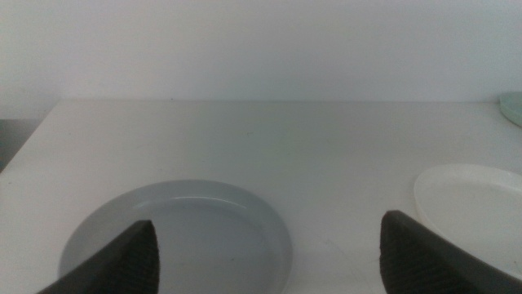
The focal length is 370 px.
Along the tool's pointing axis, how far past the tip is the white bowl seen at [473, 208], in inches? 9.7 inches
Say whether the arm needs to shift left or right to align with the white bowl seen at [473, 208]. right
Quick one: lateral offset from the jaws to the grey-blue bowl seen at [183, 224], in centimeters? left by 7.8 centimeters
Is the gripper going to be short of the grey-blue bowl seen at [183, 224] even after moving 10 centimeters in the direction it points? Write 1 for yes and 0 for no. 1
